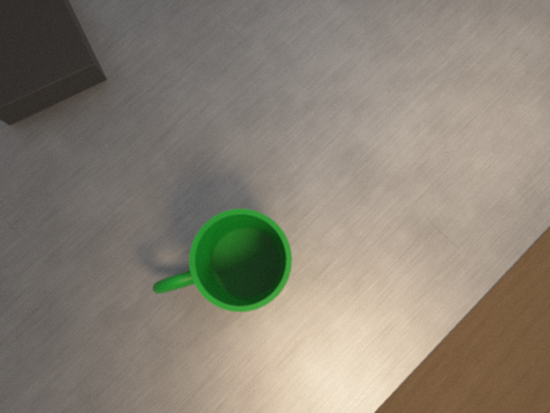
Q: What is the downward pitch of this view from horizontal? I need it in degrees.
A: About 82°.
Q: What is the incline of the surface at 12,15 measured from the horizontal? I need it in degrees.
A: About 0°.
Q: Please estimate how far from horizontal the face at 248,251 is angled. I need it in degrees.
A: About 0°.
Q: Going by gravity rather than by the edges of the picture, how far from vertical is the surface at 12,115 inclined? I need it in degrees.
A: About 0°.
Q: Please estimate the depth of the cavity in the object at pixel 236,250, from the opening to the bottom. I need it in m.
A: About 0.09 m.
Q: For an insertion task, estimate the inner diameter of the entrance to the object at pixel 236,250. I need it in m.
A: About 0.07 m.
